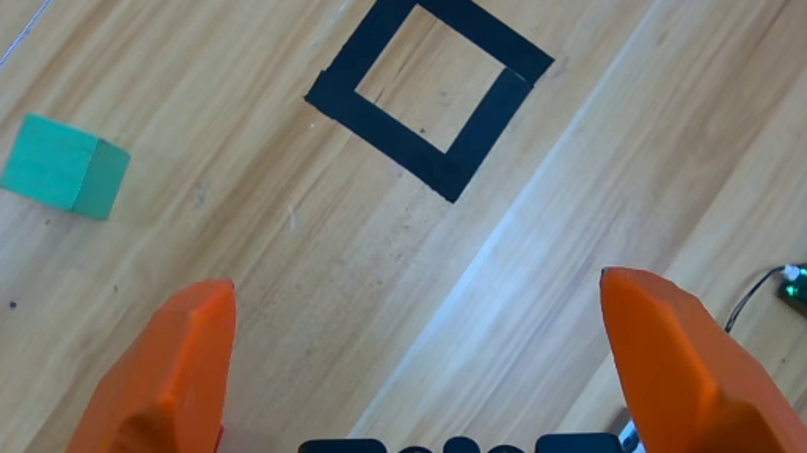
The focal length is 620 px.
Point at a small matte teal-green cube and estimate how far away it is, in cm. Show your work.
Position in the image: (60, 166)
Edge pixels: (52, 204), (80, 130)
Size in pixels = sqrt((80 - 52)**2 + (204 - 130)**2) = 79 px
True size ~ 4.0 cm
Distance = focal length * true size / size in pixels = 620 * 4.0 / 79 = 31.4 cm
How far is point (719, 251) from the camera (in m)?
0.34
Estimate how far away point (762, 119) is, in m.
0.35
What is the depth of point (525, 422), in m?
0.34
